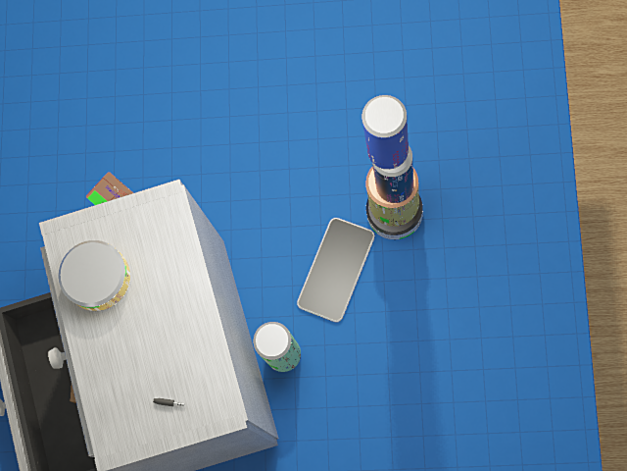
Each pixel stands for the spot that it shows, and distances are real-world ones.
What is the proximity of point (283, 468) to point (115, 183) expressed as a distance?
1.697ft

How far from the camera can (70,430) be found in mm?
1711

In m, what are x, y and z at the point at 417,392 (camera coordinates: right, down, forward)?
(0.153, 0.230, 1.695)

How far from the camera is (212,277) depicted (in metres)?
1.490

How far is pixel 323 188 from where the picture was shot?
1.786 metres

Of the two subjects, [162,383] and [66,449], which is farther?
[66,449]

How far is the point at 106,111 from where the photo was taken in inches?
72.94

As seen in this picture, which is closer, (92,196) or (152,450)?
(152,450)

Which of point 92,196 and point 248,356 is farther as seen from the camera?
point 92,196

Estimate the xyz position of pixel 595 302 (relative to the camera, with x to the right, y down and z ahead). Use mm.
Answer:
(634, 151, 2605)

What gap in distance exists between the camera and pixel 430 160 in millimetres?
1780

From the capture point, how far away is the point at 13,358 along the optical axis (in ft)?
5.547

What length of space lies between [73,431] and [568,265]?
2.536 feet

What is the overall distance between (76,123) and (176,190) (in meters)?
0.435

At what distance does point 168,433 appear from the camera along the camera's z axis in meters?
1.413

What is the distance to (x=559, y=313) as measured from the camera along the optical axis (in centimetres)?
170.4

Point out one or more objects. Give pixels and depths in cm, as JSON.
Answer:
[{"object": "phone", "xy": [336, 270], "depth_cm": 174.4}]

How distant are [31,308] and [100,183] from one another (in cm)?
22.8
